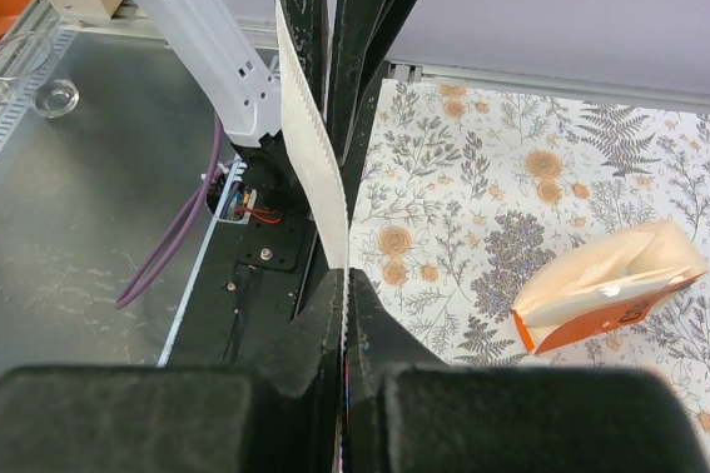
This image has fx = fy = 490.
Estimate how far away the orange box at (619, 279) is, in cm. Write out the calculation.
Physical span ~ 17.6 cm
Edges: (514, 318), (697, 251)
Apparent span = sqrt((697 - 514)**2 + (318 - 251)**2) = 195 px
Distance from the camera = focal length * physical span / apparent span = 490 * 17.6 / 195 = 44.2 cm
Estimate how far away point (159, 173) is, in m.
0.647
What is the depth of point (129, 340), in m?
0.536
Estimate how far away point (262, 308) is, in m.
0.547
